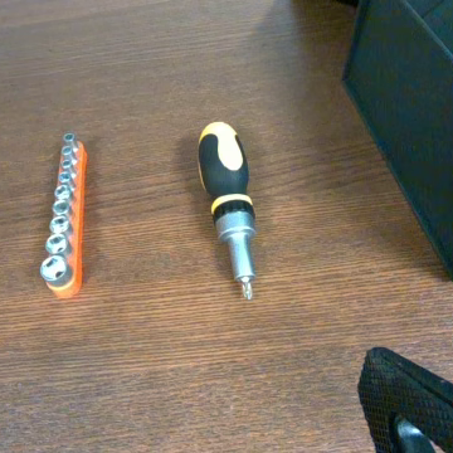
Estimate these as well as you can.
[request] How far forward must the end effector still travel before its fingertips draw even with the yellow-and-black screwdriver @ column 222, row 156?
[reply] Close to 17.1 cm.
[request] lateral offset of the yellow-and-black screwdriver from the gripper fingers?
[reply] 3.2 cm to the right.
